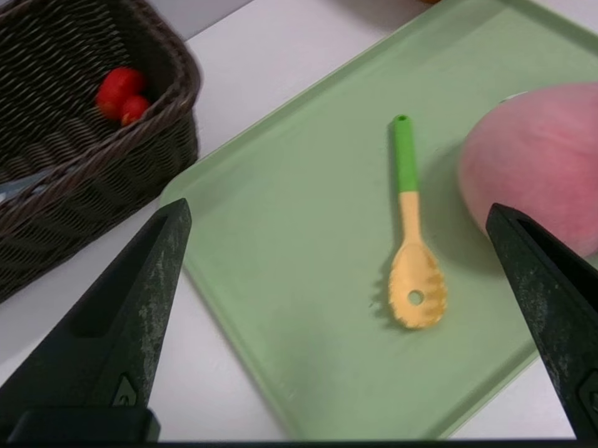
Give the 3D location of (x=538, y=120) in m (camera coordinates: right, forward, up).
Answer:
(0.131, 0.216, 0.056)

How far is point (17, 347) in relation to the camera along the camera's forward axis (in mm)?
307

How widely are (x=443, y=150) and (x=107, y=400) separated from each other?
30.0 cm

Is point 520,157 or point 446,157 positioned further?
point 446,157

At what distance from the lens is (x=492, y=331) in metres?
0.250

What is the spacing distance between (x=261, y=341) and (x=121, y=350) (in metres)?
0.206

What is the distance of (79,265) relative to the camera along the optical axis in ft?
1.081

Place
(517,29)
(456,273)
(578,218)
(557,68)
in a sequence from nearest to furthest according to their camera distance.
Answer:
(578,218), (456,273), (557,68), (517,29)

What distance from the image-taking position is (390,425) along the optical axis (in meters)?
0.237

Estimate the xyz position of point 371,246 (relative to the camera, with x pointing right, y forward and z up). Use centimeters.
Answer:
(5.3, 29.0, -1.6)

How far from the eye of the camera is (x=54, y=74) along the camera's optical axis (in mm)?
369

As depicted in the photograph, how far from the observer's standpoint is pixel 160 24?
0.937 ft

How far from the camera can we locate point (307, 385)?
255 millimetres

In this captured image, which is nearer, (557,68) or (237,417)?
(237,417)

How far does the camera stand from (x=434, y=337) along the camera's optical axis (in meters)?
0.254

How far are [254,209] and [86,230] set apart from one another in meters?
0.133

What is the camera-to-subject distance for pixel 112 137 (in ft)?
0.822

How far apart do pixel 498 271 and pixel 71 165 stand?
0.918ft

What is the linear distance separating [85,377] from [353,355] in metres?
0.213

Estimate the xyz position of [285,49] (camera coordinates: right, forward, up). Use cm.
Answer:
(-1.3, 40.4, 17.5)

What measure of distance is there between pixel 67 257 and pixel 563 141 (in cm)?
35.7

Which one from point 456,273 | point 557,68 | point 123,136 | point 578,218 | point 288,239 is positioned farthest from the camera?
point 557,68

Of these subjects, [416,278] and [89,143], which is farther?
[89,143]
